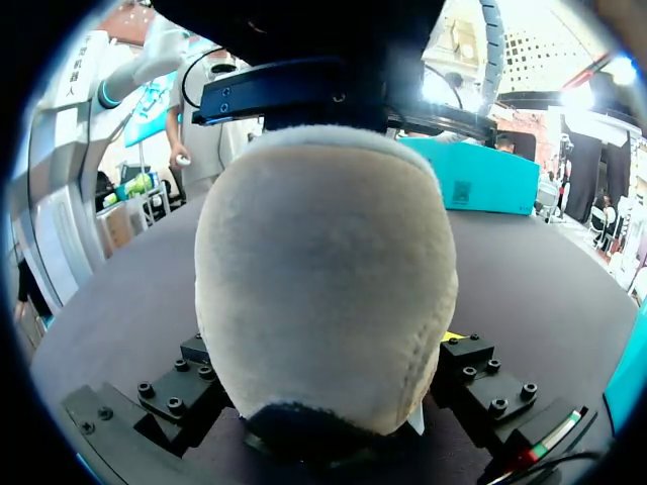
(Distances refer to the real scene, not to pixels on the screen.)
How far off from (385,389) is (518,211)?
1.820ft

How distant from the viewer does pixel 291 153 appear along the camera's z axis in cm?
4.7

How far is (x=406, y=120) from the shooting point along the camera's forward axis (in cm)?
7.6

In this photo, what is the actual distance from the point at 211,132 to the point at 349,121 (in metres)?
0.98

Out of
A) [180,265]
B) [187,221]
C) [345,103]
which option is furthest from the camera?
[187,221]

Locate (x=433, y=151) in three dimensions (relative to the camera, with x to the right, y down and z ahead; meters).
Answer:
(0.204, -0.210, 0.391)

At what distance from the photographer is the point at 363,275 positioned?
0.155 feet

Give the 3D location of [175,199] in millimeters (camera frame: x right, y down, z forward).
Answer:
(-1842, -555, 1848)

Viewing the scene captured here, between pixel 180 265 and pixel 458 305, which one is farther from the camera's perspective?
pixel 180 265

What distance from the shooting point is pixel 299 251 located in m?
0.05

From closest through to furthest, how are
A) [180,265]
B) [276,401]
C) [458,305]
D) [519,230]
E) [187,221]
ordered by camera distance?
[276,401] < [458,305] < [180,265] < [519,230] < [187,221]

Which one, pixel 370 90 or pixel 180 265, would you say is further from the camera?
pixel 180 265

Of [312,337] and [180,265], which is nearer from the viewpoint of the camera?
[312,337]

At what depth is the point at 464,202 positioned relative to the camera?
370 millimetres

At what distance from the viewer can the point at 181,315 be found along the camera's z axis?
143 millimetres

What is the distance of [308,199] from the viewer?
4.6 centimetres

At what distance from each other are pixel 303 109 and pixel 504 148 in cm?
227.6

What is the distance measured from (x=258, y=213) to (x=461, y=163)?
1.353 ft

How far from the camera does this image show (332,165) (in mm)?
47

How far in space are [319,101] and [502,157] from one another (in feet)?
1.50

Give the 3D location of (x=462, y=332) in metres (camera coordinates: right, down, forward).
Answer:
(0.092, 0.063, 0.130)

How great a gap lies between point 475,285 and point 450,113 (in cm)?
16.8

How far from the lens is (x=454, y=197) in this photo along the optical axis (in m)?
0.37
